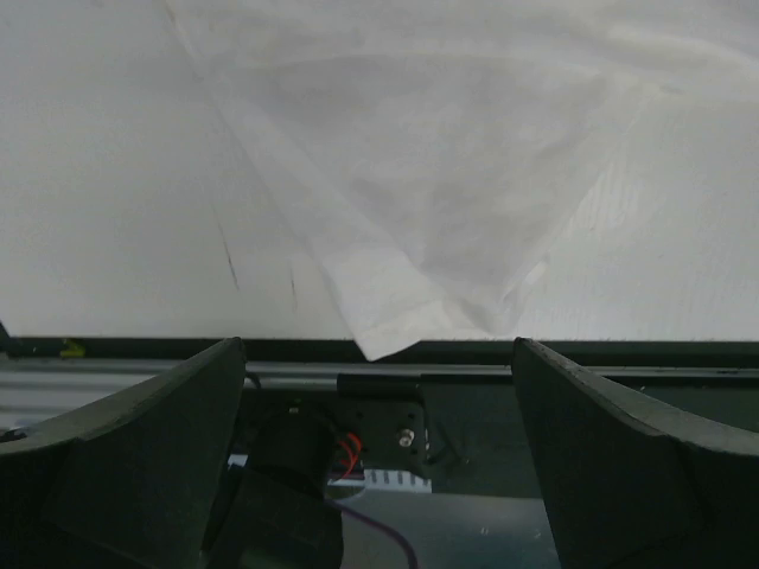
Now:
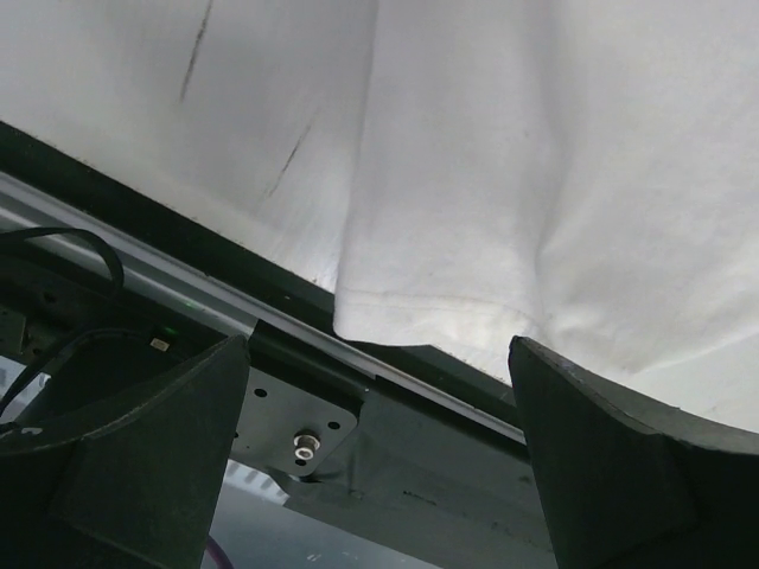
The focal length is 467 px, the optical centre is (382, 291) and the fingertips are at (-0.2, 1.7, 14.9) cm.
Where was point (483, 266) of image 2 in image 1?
[415, 284]
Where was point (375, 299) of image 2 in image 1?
[371, 331]
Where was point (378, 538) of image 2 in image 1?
[515, 493]
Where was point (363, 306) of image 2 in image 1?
[368, 337]
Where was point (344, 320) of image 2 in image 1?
[365, 350]
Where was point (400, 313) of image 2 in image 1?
[389, 331]
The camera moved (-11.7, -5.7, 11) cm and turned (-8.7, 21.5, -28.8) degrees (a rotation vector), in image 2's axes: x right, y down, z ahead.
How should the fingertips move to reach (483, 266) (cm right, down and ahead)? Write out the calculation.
In image 1: (415, 284)
Lens distortion: small
Without the rotation = (415, 284) rotated by (8.7, -21.5, 28.8) degrees = (260, 185)
Shift in x = 260 − 483 = -223 px
Pixels from centre = 260 − 382 = -122 px
Depth = (focal length × move right − pixels from centre × move ahead) ÷ shift = (467 × (-11.7) − (-122) × 11) ÷ (-223) = (-5463.9 − (-1342)) ÷ (-223) = -4121.9 ÷ (-223) = 18.5 cm
Right of the camera = (x − centre x) × depth ÷ focal length = (483 − 382) × 18.5 ÷ 467 = 4.0 cm
Down from the camera = (y − centre y) × depth ÷ focal length = (266 − 291) × 18.5 ÷ 467 = -1.0 cm
Offset = (right, down, depth) − fingertips = (4.0, -1.0, 18.5) − (-0.2, 1.7, 14.9) = (4.2, -2.7, 3.6) cm
If I closed now, would that point be between the fingertips? no
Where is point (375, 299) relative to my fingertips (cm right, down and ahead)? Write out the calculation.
In image 1: (371, 331)
Lens distortion: small
Without the rotation = (371, 331) rotated by (8.7, -21.5, 28.8) degrees = (191, 205)
Shift in x = 191 − 375 = -184 px
Pixels from centre = 191 − 382 = -191 px
Depth = (focal length × move right − pixels from centre × move ahead) ÷ shift = (467 × (-11.7) − (-191) × 11) ÷ (-184) = (-5463.9 − (-2101)) ÷ (-184) = -3362.9 ÷ (-184) = 18.3 cm
Right of the camera = (x − centre x) × depth ÷ focal length = (375 − 382) × 18.3 ÷ 467 = -0.3 cm
Down from the camera = (y − centre y) × depth ÷ focal length = (299 − 291) × 18.3 ÷ 467 = 0.3 cm
Offset = (right, down, depth) − fingertips = (-0.3, 0.3, 18.3) − (-0.2, 1.7, 14.9) = (-0.1, -1.4, 3.4) cm
If I closed now, would that point be between the fingertips? no
